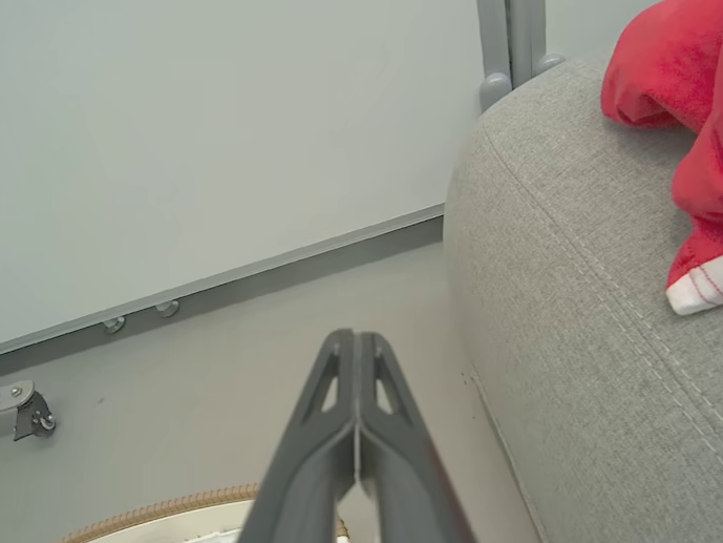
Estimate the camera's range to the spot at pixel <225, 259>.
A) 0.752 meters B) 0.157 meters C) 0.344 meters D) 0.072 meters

A) 0.752 meters

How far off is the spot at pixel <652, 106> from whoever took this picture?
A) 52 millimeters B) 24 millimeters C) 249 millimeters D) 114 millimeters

C) 249 millimeters

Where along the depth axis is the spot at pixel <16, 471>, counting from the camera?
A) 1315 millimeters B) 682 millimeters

B) 682 millimeters

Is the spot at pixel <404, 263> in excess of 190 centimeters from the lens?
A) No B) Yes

A) No

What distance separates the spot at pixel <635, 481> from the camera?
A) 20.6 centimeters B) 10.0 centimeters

A) 20.6 centimeters

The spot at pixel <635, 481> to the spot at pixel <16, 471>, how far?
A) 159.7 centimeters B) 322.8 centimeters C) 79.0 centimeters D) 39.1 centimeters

C) 79.0 centimeters

